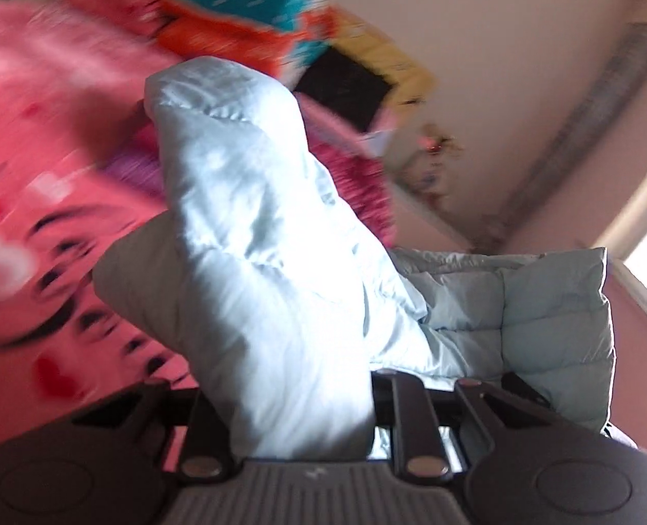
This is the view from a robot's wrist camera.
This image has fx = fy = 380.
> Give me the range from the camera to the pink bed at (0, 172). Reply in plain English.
Roughly 0.34 m.
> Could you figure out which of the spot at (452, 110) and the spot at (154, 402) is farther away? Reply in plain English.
The spot at (452, 110), I'd say.
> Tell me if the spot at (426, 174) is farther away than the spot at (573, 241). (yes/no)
Yes.
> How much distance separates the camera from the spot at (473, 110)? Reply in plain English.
Roughly 1.74 m from the viewpoint.
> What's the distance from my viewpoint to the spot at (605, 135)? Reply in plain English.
Close to 1.41 m.
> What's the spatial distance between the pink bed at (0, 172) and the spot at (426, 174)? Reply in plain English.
About 1.85 m.
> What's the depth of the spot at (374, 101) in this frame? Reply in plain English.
Estimated at 1.45 m.
